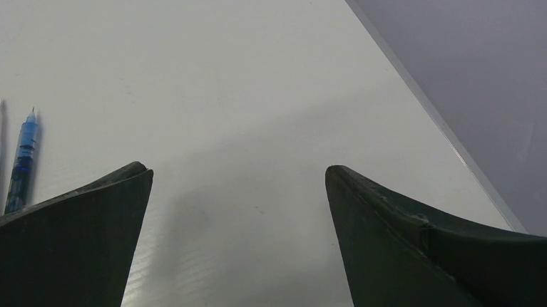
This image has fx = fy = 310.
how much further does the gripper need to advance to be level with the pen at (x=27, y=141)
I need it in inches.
Approx. 1.6 in.
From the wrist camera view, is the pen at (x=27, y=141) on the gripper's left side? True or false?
True.
